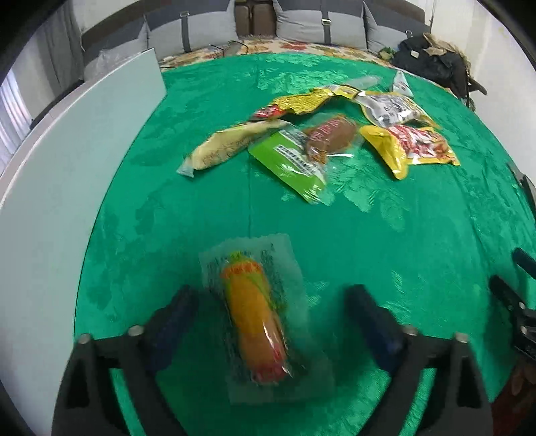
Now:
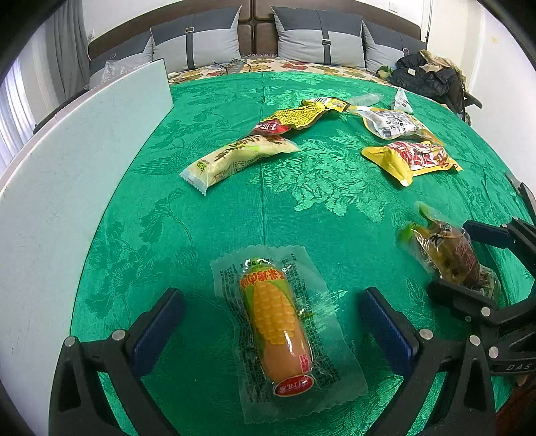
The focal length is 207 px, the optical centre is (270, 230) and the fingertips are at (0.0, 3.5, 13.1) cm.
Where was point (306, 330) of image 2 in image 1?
[280, 322]
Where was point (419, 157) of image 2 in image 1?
[419, 146]
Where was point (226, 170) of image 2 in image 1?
[216, 159]
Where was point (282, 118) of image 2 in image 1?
[282, 103]
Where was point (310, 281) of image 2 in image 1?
[288, 274]
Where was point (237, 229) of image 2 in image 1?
[224, 220]
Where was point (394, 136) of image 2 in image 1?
[393, 124]
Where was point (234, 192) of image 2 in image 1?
[223, 181]
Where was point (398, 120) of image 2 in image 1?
[396, 106]
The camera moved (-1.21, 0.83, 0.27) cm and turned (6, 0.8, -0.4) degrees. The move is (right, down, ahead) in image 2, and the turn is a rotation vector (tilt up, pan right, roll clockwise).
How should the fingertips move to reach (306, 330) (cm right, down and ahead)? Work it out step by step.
In image 1: (280, 322)
Lens distortion: too large to triangulate
Depth by eye ≈ 10.1 cm
Right of the camera ≈ 1.9 cm
Down from the camera ≈ 5.4 cm
From the fingertips = (right, down, depth) - fingertips = (1.9, 5.4, 10.1) - (0.0, 3.5, 13.1) = (1.9, 1.9, -3.0) cm
If I closed now, would that point be between the fingertips? maybe
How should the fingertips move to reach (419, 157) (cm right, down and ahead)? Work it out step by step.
In image 1: (419, 146)
Lens distortion: too large to triangulate
Depth by eye ≈ 17.3 cm
Right of the camera ≈ 16.4 cm
Down from the camera ≈ -7.9 cm
From the fingertips = (right, down, depth) - fingertips = (16.4, -7.9, 17.3) - (0.0, 3.5, 13.1) = (16.4, -11.4, 4.2) cm
If I closed now, would that point be between the fingertips? no
